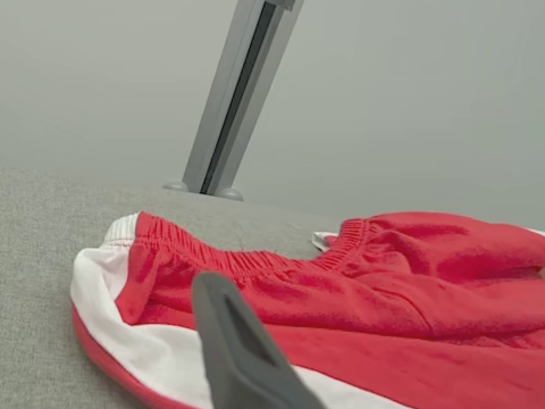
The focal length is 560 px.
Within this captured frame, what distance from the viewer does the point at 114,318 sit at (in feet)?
0.674

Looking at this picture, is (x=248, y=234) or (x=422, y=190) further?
(x=422, y=190)

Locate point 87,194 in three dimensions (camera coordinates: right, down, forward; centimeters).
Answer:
(-11.8, -0.7, 35.0)

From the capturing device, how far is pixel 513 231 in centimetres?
36.5

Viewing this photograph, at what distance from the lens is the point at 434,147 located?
81.9 cm

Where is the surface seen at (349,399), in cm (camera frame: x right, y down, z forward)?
(2.9, 7.6, 22.6)

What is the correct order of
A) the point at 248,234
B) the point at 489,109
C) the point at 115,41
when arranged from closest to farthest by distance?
the point at 248,234 < the point at 115,41 < the point at 489,109

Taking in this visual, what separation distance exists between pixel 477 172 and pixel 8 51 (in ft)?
2.076

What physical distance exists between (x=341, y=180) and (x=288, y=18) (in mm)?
230

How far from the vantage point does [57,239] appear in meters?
0.288

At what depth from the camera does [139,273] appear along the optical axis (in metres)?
0.234

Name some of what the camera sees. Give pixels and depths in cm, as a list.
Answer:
- shorts (438, 368): 25.2 cm

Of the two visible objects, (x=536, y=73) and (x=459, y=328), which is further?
(x=536, y=73)

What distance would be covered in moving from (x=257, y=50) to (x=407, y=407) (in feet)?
1.780

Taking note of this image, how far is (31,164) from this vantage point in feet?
2.127

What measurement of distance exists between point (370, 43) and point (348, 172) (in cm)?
16.6

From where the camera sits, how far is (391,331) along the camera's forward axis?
0.260 m

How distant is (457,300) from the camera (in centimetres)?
28.2
